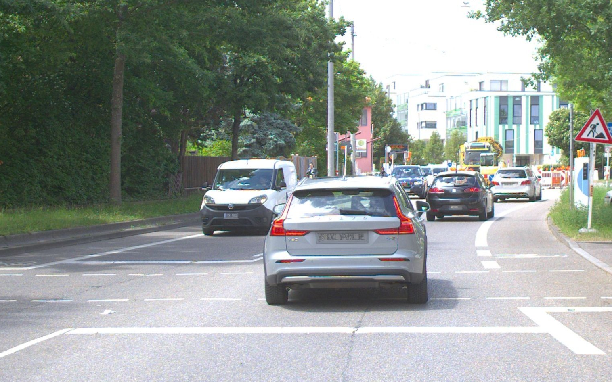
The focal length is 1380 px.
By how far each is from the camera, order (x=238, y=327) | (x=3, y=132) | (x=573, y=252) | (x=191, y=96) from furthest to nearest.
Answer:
1. (x=191, y=96)
2. (x=3, y=132)
3. (x=573, y=252)
4. (x=238, y=327)

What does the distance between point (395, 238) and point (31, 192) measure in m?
28.0

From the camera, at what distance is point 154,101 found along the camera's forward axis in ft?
167

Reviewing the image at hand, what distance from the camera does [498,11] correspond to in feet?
104

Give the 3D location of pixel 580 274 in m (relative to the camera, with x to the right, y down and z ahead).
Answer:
(3.97, 1.20, 19.94)

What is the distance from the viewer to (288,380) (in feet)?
33.7

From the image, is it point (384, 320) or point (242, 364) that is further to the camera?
point (384, 320)

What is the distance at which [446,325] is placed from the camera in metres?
13.8

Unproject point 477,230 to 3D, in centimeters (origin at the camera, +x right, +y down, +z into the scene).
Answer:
(413, 94, 3333)

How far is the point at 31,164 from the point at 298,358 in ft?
101

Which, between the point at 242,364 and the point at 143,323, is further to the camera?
the point at 143,323

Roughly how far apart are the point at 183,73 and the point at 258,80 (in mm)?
3814

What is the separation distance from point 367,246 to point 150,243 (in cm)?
1480

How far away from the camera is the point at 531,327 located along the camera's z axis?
44.0 ft

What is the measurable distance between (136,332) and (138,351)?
138 centimetres

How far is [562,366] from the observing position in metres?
10.8

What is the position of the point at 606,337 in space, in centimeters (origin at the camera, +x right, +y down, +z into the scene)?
(277, 134, 1269)

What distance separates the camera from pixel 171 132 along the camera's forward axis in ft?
173

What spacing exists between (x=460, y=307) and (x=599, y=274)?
4924 millimetres

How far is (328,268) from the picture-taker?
48.4ft

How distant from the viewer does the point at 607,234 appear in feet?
89.8

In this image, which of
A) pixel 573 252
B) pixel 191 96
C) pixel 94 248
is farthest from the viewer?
pixel 191 96

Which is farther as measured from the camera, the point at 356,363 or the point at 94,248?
the point at 94,248
